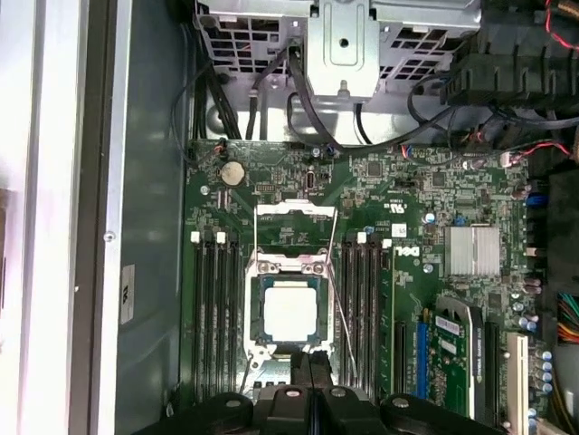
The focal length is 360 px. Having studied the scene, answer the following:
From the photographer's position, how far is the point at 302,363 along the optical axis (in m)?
0.145

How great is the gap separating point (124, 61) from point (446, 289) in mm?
295

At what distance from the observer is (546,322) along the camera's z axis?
1.007 feet

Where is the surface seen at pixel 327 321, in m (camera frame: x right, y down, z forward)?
(0.033, 0.085, 0.308)

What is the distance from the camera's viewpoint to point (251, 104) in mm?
327

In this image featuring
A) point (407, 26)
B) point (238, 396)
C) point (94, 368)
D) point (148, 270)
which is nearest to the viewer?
point (238, 396)

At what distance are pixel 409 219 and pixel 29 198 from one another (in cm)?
33.9

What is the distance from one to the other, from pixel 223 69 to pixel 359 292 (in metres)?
0.229

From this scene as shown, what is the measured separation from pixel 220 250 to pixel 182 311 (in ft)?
0.200

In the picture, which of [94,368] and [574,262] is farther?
[574,262]

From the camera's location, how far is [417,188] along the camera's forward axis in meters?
0.319

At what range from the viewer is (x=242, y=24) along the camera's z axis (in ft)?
0.815

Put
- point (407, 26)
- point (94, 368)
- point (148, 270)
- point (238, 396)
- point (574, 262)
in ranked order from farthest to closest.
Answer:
point (574, 262) > point (407, 26) > point (148, 270) > point (94, 368) > point (238, 396)

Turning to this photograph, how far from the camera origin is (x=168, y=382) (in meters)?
0.283

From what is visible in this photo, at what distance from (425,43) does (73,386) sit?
0.303 m

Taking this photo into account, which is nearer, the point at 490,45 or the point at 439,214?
the point at 490,45

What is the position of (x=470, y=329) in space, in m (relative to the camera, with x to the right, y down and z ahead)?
(0.126, 0.073, 0.245)

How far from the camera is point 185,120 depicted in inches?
12.07

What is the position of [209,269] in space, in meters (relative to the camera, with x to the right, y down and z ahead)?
(-0.066, 0.040, 0.302)

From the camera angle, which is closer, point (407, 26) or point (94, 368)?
point (94, 368)

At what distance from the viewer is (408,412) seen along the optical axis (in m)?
0.097

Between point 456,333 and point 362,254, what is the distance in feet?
0.308

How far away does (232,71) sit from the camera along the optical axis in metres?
0.319
